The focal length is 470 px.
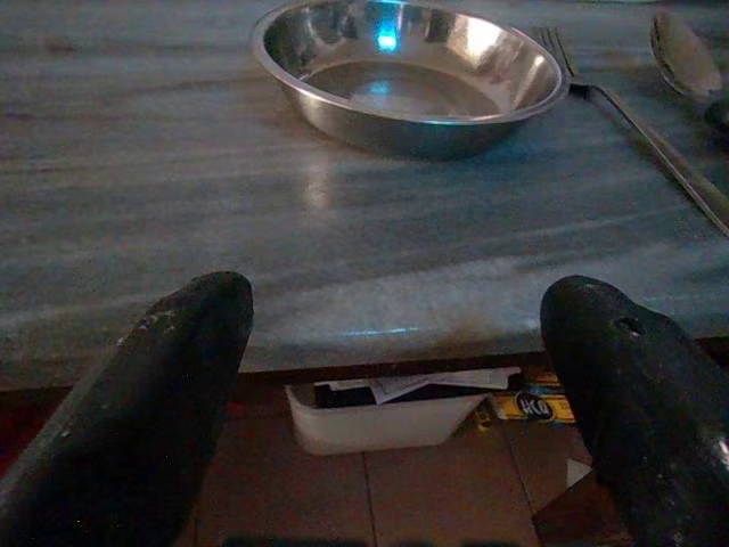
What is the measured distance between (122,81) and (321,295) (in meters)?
0.153

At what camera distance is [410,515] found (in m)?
0.739

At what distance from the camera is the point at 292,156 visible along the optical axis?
0.608ft

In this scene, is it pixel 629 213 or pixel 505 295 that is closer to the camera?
pixel 505 295

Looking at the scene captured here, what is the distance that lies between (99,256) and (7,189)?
0.048m

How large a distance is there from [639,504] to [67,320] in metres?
0.135

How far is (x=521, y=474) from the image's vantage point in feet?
2.630

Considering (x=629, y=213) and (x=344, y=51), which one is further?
(x=344, y=51)

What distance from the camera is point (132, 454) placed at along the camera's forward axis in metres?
0.058

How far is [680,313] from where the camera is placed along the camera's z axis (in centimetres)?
15.2

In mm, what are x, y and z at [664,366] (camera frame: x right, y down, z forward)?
(43, 14, 67)

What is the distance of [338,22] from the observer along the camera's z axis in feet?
0.769

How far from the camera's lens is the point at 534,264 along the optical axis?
0.159 metres

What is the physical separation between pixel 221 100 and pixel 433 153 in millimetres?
99

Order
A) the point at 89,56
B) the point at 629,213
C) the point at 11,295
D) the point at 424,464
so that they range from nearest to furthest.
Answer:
the point at 11,295 → the point at 629,213 → the point at 89,56 → the point at 424,464

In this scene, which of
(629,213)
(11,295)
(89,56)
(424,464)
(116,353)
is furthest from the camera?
(424,464)

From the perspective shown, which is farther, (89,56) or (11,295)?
(89,56)

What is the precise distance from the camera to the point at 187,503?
0.070m

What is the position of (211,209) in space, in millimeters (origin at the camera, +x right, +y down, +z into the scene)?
(-54, -22, 160)

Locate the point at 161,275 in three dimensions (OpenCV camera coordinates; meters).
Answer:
(-0.062, 0.001, 0.138)

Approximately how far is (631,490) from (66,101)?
0.233 m

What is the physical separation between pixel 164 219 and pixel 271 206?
0.035 metres

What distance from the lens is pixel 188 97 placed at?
8.13 inches
